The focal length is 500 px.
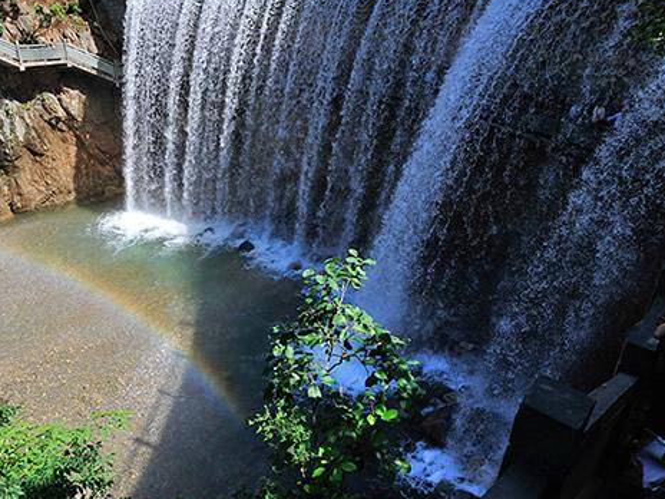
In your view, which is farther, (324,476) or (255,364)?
(255,364)

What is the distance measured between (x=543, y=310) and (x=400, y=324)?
3.62 meters

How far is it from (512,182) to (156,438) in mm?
8354

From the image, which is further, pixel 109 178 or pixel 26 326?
pixel 109 178

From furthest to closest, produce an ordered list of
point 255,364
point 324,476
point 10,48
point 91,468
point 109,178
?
point 109,178
point 10,48
point 255,364
point 91,468
point 324,476

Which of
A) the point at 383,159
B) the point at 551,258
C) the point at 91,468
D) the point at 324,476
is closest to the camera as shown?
the point at 324,476

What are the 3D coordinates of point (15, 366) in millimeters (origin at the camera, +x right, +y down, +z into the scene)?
(-6952, 2558, 10501)

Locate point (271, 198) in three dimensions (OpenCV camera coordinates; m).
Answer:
(-1.96, -1.63, 15.92)

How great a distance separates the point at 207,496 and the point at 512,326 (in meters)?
6.13

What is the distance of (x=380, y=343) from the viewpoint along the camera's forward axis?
168 inches

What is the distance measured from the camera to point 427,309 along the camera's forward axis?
11597 mm

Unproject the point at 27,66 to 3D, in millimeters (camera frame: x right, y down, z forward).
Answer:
(-10375, -6230, 16365)

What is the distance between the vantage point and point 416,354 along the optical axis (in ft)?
37.1

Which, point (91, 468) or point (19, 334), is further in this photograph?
point (19, 334)

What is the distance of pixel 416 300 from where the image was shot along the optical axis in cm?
1172

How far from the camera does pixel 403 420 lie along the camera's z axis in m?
9.41

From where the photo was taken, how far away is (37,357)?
424 inches

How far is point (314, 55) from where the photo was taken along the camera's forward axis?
13.6 meters

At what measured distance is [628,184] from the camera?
7.82 meters

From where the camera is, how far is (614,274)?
8112 mm

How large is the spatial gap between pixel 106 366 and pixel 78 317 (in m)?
2.20

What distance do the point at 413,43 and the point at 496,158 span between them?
3642 millimetres

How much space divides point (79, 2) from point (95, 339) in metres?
13.5
